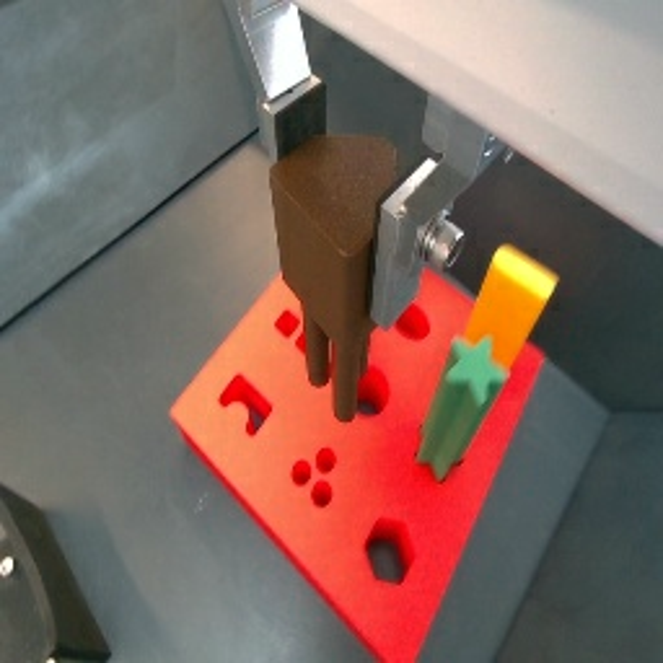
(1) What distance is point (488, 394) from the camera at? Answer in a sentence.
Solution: Measured from the camera, point (488, 394) is 9.4 inches away.
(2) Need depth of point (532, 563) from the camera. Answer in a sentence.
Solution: The range from the camera to point (532, 563) is 12.9 inches.
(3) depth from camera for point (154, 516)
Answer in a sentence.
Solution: The depth of point (154, 516) is 13.7 inches.
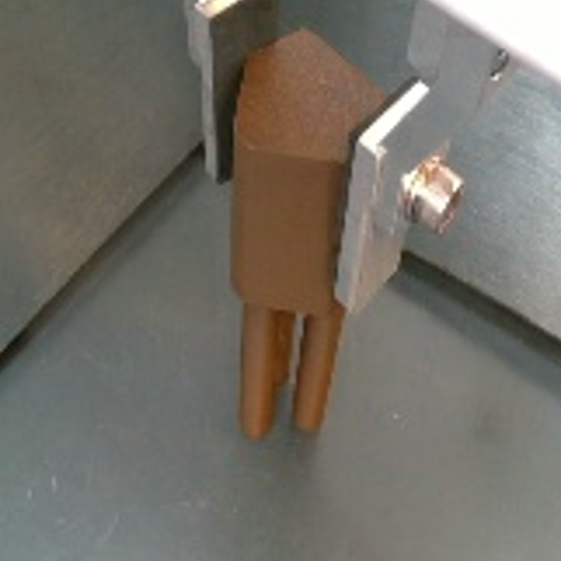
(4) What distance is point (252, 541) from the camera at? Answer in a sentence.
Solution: Measured from the camera, point (252, 541) is 7.0 inches away.
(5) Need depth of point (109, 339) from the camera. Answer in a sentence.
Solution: The range from the camera to point (109, 339) is 8.5 inches.
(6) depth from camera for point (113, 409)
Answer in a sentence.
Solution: The depth of point (113, 409) is 7.9 inches.
